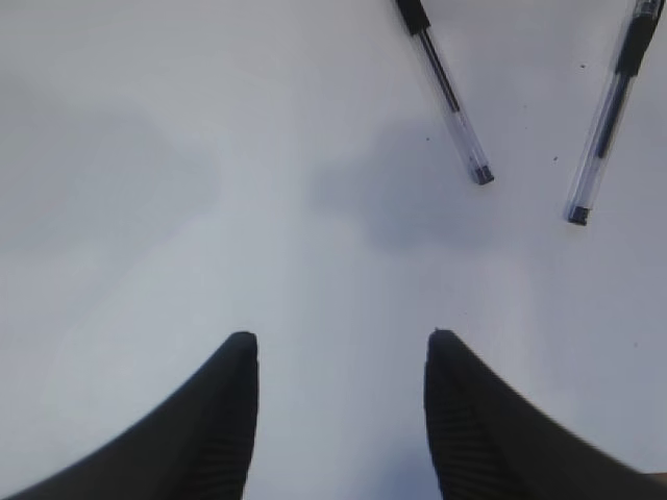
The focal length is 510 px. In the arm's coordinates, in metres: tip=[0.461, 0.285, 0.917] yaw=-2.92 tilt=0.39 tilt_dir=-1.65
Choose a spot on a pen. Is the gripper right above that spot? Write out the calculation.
Pen: at (454, 106)
Where the gripper would land: (305, 295)
Offset right in the image ≈ 0.075 m
Offset up in the image ≈ 0.097 m
Image right, in the arm's axes = (cos(yaw), sin(yaw)) = (cos(-2.92), sin(-2.92)) = (-0.976, -0.220)
Image up, in the arm's axes = (-sin(yaw), cos(yaw)) = (0.220, -0.976)
Move = offset right · image right + offset up · image up = 0.075 · (-0.976, -0.220) + 0.097 · (0.220, -0.976) = (-0.052, -0.111) m
Goal = tip + move = (0.461, 0.285) + (-0.052, -0.111) = (0.409, 0.174) m
Length of the move = √((-0.052)² + (-0.111)²) = 0.123 m
Lined up (within 0.02 m)? 0.123 ≥ 0.02, so no
